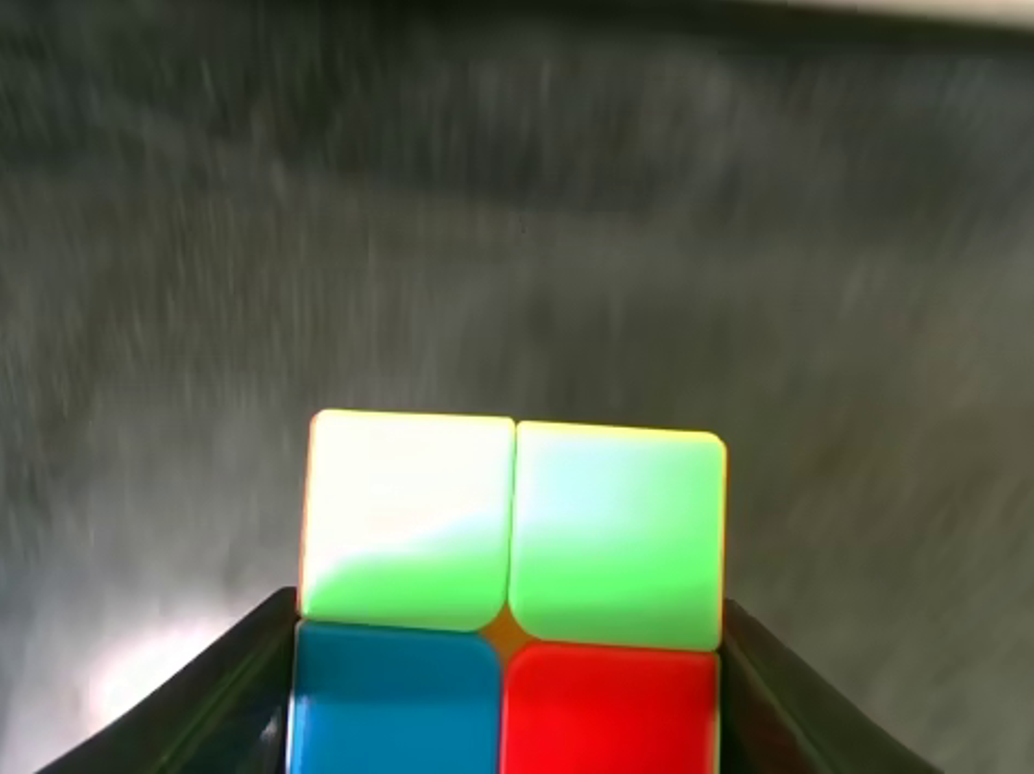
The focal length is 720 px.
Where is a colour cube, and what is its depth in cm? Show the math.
Position in the image: (511, 635)
Endpoints: (299, 591), (720, 603)
Apparent size = √((720 - 299)² + (603 - 591)²) = 421 px
Real size ≈ 4.9 cm
Depth = focal length × real size / apparent size = 720 × 4.9 / 421 = 8.4 cm
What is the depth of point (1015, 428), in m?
0.238
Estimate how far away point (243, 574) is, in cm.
21.5
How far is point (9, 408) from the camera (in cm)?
22.1
